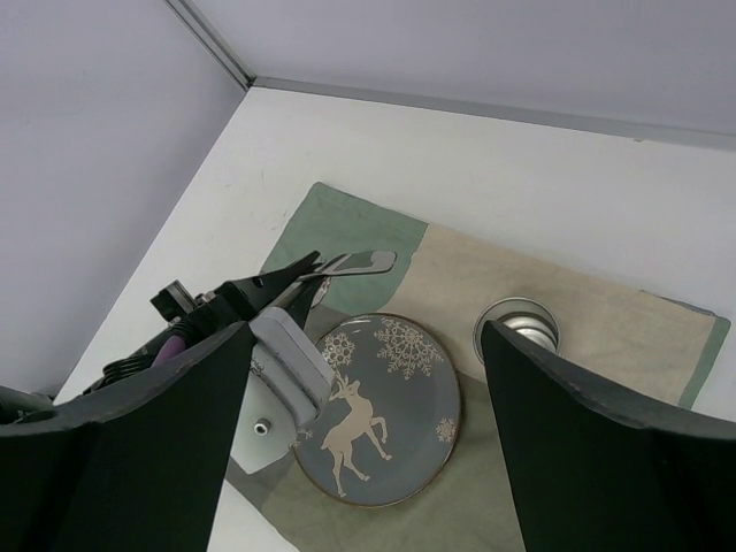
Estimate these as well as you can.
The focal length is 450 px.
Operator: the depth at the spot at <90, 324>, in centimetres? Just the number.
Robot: 85.1
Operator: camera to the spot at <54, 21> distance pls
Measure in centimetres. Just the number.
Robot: 66.1
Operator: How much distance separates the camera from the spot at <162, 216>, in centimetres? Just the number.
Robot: 89.5
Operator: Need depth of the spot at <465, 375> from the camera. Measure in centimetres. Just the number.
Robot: 48.7
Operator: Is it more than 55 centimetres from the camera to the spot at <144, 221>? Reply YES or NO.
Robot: YES
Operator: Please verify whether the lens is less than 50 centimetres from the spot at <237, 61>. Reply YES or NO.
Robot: NO
